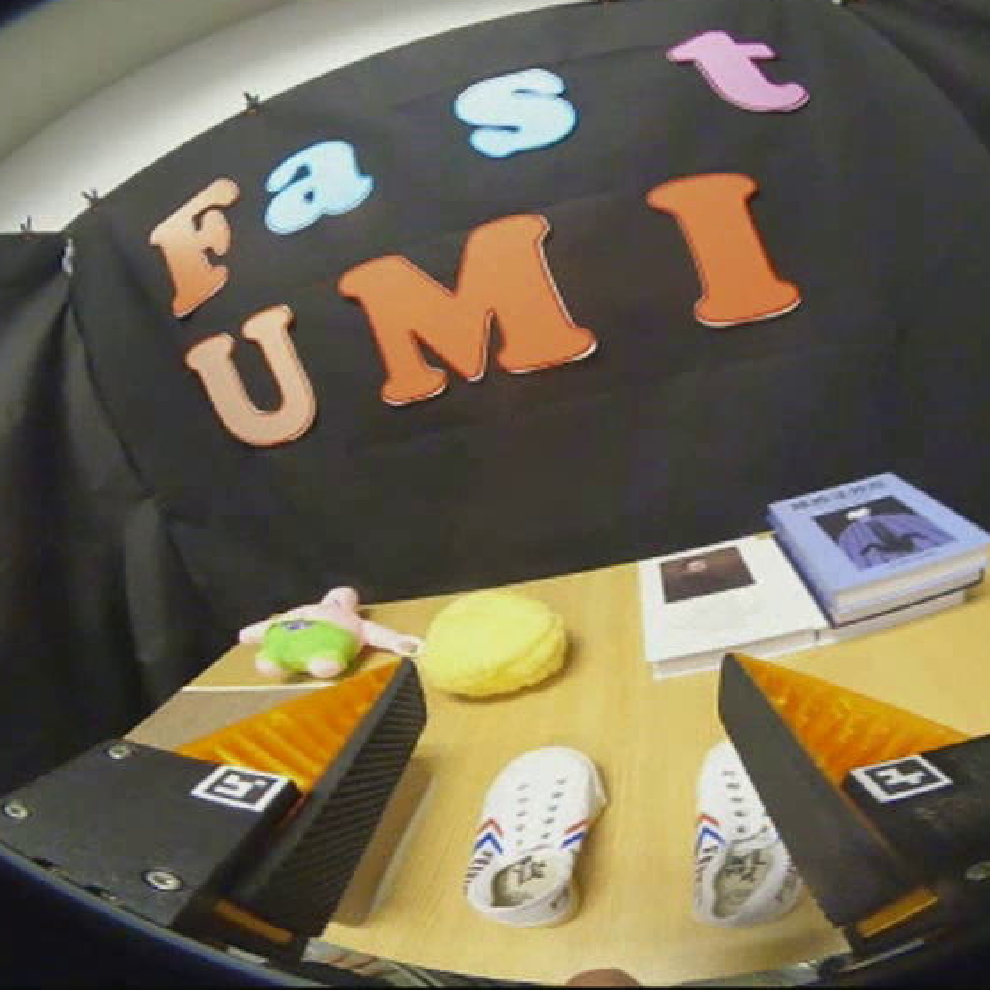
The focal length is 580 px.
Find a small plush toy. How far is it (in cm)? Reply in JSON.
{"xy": [312, 636], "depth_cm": 65.9}
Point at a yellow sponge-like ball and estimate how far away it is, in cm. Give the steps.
Location: (494, 632)
Edge pixels: (424, 643), (565, 643)
Apparent size = 565 - 424 = 141 px
Physical size ≈ 14.2 cm
Depth = focal length * physical size / apparent size = 580 * 14.2 / 141 = 58.4 cm
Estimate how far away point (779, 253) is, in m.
0.804
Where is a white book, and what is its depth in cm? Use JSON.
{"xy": [723, 592], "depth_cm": 62.9}
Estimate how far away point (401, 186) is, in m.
0.837
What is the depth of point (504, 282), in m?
0.865
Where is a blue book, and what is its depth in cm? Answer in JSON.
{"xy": [882, 543], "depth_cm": 50.0}
